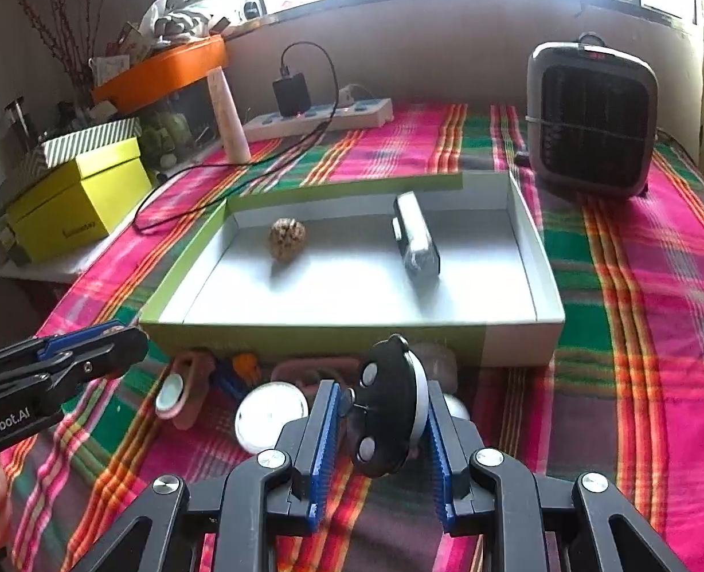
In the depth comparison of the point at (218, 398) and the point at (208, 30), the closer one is the point at (218, 398).
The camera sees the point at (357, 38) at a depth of 51.9 cm.
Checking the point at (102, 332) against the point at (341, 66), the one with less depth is the point at (102, 332).
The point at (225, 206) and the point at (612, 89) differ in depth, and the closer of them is the point at (612, 89).
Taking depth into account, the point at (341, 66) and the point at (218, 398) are 60.4 cm apart.
